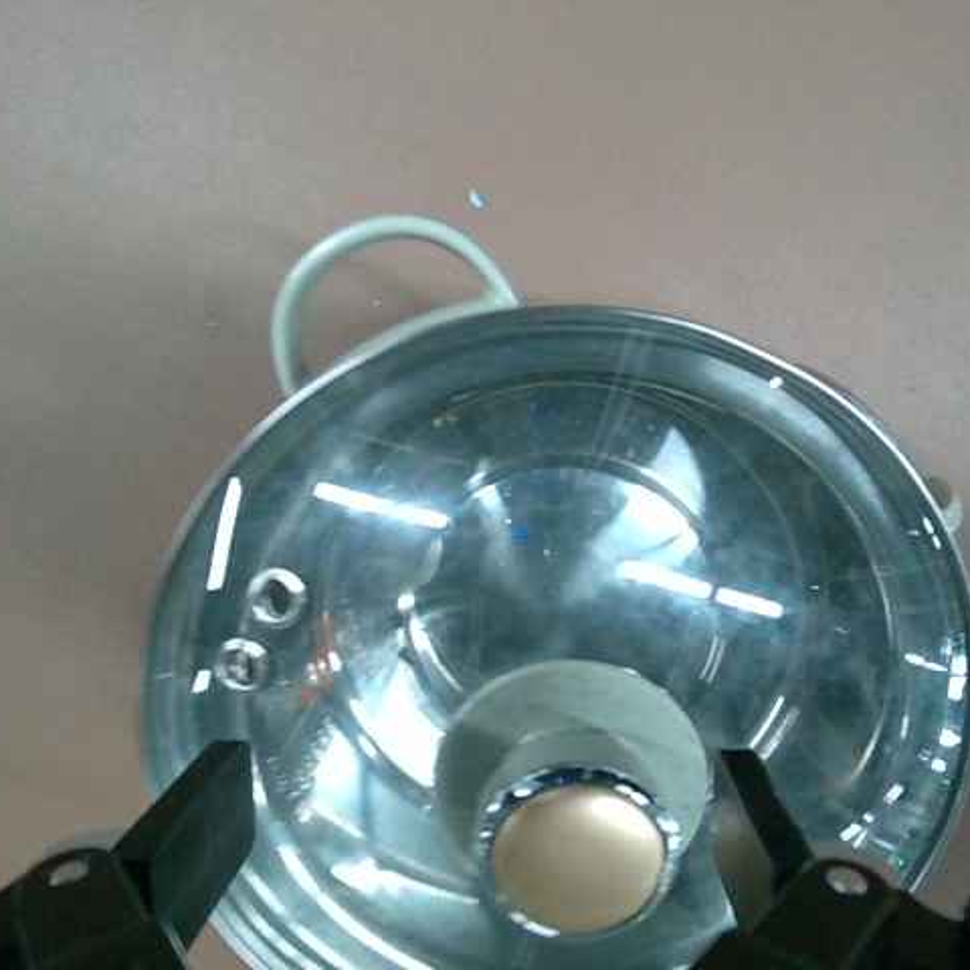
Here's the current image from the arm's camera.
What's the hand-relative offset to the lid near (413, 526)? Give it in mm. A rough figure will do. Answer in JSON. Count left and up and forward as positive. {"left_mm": 25, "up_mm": 47, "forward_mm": 70}
